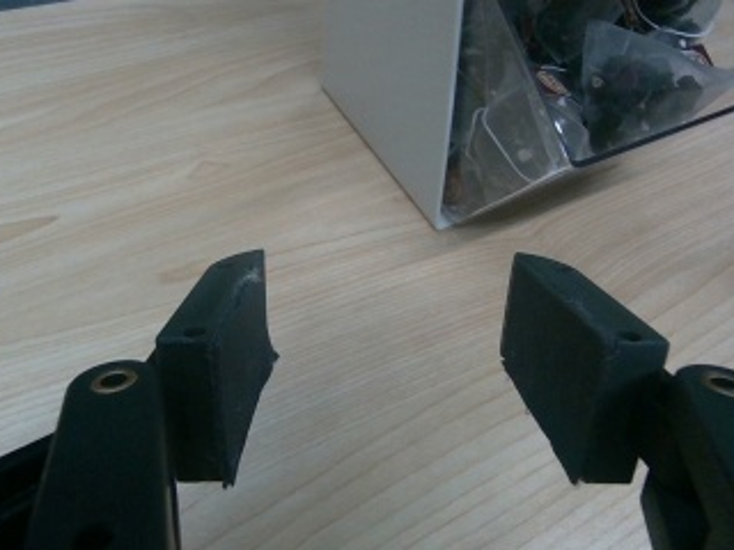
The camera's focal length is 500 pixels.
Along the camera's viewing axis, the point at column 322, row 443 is 18 cm out.
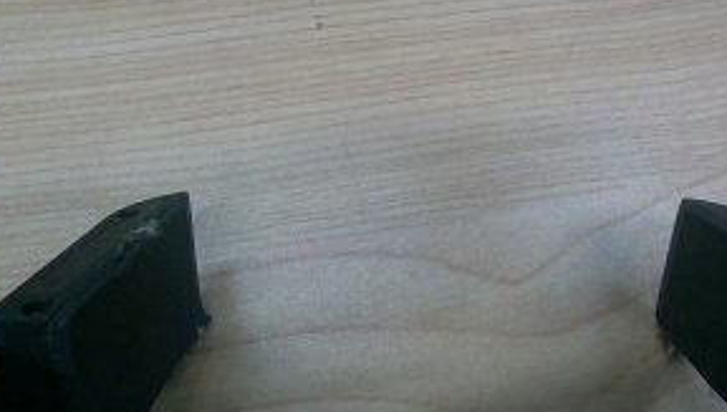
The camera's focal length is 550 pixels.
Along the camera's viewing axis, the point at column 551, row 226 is 11 cm out.
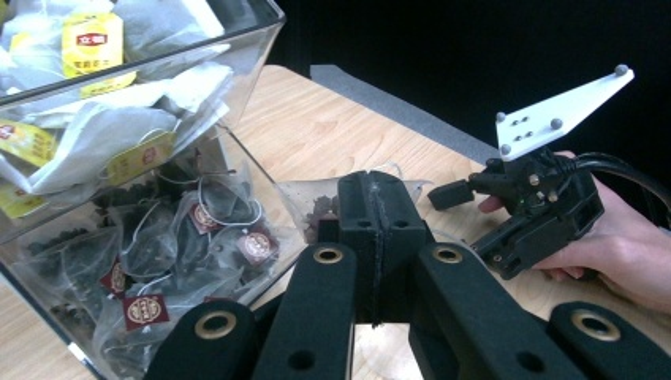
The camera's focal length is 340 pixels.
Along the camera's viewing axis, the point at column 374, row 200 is 10 cm out.
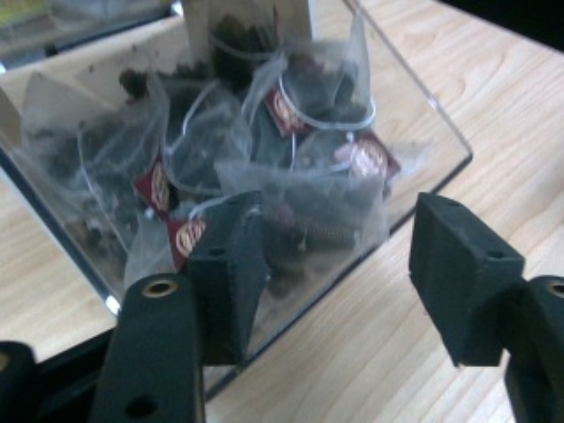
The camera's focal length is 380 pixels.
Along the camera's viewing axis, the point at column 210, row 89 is 14 cm out.
